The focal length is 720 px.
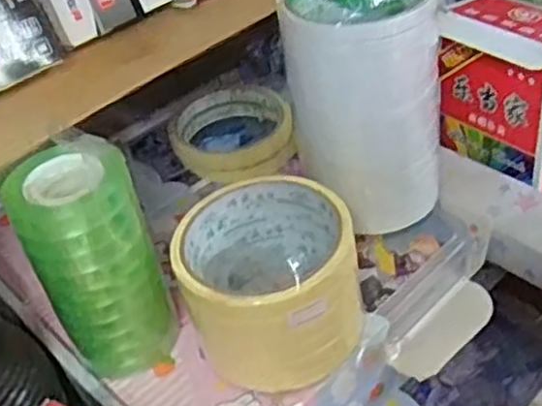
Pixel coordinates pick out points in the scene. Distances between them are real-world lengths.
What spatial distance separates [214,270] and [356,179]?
0.10 metres

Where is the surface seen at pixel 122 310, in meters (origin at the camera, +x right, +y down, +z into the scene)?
(-0.073, 0.053, 0.371)

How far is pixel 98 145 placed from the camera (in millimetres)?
344

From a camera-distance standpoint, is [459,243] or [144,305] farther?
[459,243]

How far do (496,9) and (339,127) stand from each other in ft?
0.50

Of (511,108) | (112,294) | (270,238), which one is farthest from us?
(511,108)

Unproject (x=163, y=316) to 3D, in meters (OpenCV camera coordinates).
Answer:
(-0.056, 0.059, 0.391)

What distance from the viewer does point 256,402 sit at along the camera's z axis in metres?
0.37

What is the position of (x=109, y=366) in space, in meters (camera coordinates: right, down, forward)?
(-0.083, 0.085, 0.390)

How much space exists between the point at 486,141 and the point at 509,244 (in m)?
0.08

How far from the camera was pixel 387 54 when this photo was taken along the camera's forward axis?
0.37 metres

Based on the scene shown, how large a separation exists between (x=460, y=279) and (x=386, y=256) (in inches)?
2.32

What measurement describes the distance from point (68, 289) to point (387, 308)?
6.56 inches

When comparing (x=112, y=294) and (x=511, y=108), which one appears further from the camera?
(x=511, y=108)

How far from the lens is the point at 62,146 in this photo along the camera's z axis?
342 mm

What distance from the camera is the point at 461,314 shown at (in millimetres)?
430

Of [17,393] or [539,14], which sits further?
[539,14]

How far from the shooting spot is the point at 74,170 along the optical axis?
1.106ft

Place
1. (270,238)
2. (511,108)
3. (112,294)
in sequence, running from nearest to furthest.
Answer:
(112,294) → (270,238) → (511,108)

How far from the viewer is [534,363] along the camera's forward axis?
437 mm

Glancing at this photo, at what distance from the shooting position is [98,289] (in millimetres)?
361

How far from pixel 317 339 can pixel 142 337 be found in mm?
93

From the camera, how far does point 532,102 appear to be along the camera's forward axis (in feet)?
1.43
